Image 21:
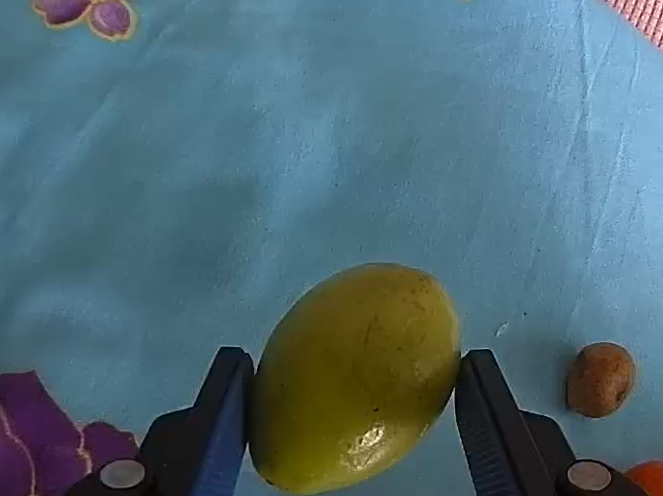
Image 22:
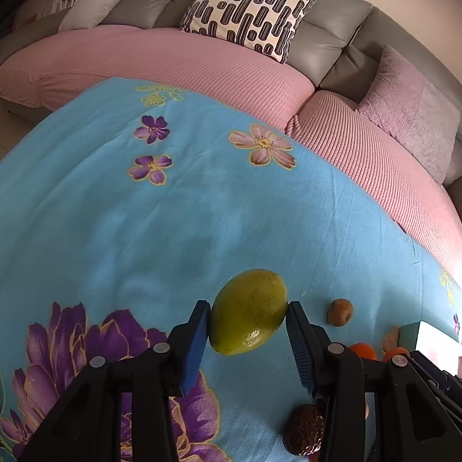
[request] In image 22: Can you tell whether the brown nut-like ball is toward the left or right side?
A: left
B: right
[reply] B: right
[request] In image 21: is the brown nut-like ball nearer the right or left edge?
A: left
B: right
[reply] B: right
